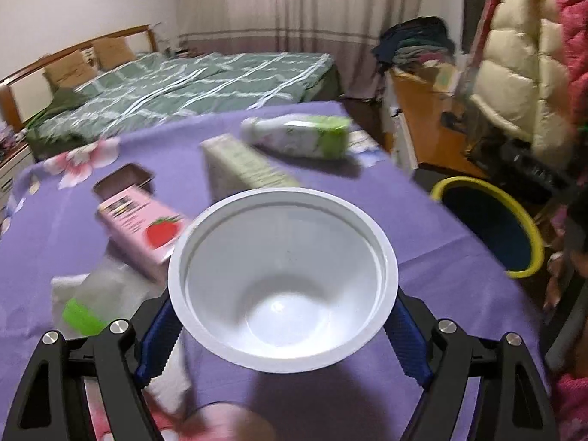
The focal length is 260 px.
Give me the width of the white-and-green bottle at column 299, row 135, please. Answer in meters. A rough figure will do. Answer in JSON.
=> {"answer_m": 0.06}
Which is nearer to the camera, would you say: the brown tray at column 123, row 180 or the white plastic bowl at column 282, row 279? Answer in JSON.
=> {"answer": "white plastic bowl"}
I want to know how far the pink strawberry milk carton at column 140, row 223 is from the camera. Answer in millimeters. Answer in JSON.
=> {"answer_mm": 201}
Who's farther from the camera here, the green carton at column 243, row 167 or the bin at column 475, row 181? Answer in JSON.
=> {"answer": "bin"}
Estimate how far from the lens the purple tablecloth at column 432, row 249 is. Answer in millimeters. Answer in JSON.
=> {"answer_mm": 227}
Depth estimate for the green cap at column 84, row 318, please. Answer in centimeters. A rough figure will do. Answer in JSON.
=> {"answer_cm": 12}
